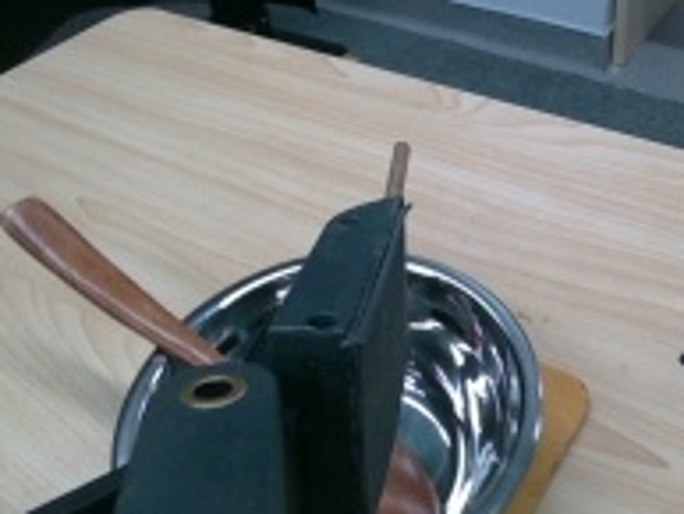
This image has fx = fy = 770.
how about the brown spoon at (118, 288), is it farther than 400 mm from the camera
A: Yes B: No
B
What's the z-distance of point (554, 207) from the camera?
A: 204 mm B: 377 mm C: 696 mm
B
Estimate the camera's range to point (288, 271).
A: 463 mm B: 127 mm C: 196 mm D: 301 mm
D
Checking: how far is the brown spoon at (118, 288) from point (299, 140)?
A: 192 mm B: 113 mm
A
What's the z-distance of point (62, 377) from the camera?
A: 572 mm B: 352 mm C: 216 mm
B
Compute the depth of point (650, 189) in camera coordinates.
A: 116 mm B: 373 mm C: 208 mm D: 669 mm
B
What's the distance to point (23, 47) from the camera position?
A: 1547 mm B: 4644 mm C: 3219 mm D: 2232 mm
A
